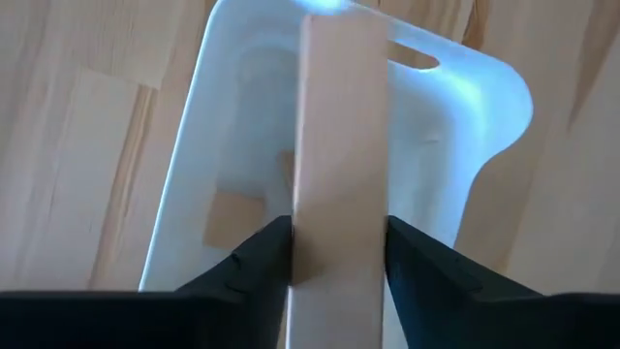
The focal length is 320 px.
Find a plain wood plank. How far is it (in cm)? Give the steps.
Location: (341, 163)
Edges: (296, 178), (386, 182)
Span in the image = √((386 − 296)² + (182 − 178)²) = 90 px
Physical span ≈ 2.8 cm
Depth = focal length × physical span ÷ span in the image = 320 × 2.8 ÷ 90 = 10.0 cm
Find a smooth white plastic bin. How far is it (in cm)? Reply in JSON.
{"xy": [461, 108], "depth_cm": 17.1}
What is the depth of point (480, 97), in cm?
15.4
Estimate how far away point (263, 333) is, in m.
0.064
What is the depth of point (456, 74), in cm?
14.7
